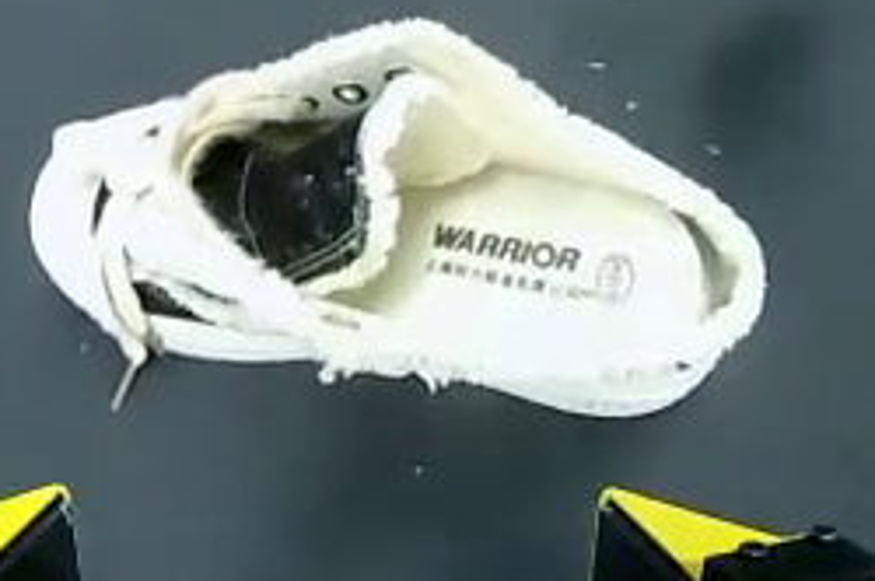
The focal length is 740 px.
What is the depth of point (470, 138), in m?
0.22
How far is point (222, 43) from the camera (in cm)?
33.7
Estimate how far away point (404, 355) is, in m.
0.17
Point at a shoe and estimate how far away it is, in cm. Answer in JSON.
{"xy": [376, 204], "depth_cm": 17.4}
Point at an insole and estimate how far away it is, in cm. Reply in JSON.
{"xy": [516, 257], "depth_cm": 24.7}
